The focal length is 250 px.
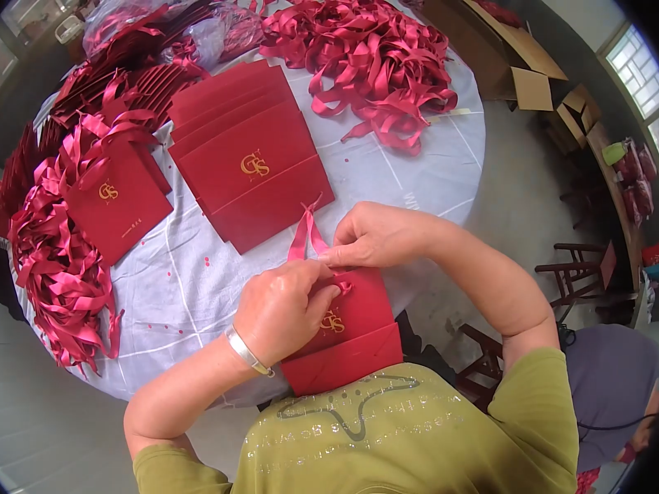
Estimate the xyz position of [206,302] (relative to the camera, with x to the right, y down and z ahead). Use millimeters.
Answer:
(-153, 69, 284)

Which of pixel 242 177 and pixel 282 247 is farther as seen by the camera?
pixel 282 247

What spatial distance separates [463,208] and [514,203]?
1.641m

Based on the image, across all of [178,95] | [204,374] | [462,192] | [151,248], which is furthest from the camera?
[462,192]

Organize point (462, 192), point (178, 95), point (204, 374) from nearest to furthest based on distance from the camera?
point (204, 374)
point (178, 95)
point (462, 192)

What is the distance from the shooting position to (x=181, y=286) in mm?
285

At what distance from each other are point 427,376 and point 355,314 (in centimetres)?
11.3

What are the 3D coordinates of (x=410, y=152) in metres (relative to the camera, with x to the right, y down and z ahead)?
(0.122, -0.141, 0.347)

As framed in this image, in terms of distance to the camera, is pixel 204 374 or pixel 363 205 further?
pixel 363 205

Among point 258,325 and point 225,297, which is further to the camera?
point 225,297

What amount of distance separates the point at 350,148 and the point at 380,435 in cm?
35.3

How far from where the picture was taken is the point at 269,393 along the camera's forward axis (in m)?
0.269

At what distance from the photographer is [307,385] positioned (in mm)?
265

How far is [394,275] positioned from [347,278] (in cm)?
6.2

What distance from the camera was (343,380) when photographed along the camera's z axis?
10.65 inches

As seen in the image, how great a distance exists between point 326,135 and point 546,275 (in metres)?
1.960

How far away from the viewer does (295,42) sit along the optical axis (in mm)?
333

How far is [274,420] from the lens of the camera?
0.730 ft

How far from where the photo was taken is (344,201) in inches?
12.65

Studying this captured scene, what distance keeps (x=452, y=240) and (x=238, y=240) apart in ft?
0.777

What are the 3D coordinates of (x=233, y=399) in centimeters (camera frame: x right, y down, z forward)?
(-12.0, 19.5, 26.5)

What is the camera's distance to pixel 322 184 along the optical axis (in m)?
0.298

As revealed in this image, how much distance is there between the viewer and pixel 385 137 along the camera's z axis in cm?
34.1
